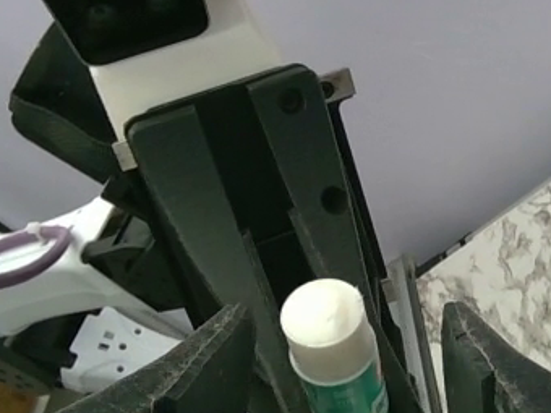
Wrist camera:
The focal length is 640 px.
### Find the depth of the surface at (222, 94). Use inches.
Approx. 7.9in.

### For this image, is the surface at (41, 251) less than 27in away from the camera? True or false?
True.

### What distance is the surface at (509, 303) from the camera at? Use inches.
Approx. 24.6in.

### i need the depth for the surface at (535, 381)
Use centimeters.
Approx. 8.8cm.

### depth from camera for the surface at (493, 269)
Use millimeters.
Approx. 672mm.

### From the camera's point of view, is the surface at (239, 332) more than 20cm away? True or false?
False.

